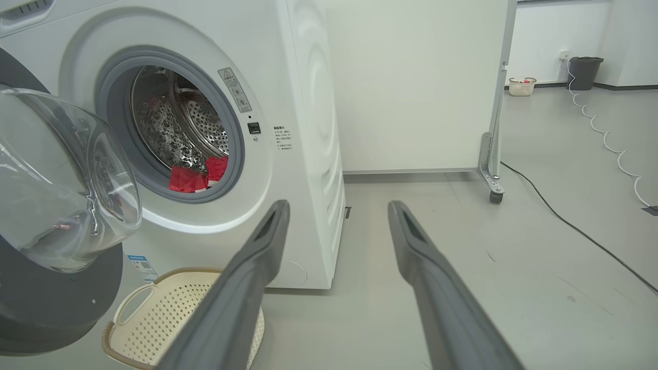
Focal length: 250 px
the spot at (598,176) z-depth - 99.9 centimeters
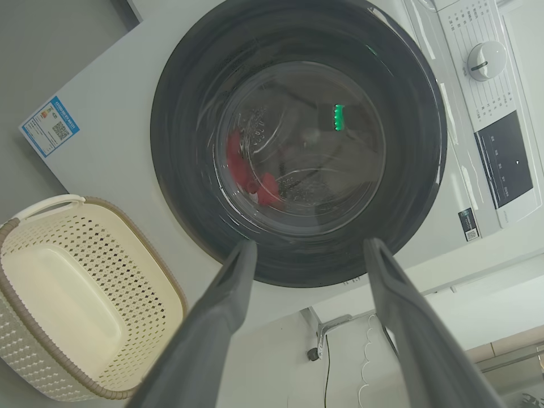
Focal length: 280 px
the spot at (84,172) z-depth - 52.7 centimeters
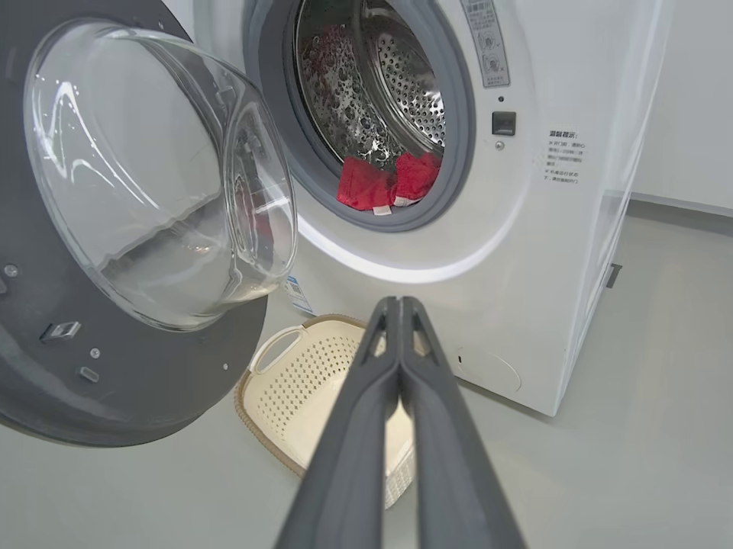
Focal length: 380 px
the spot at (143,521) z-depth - 55.5 centimeters
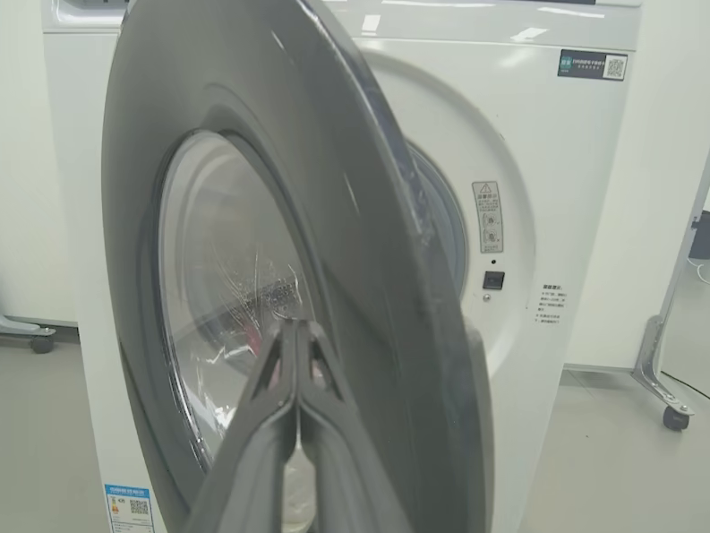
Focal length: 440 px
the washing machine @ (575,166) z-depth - 45.2 centimeters
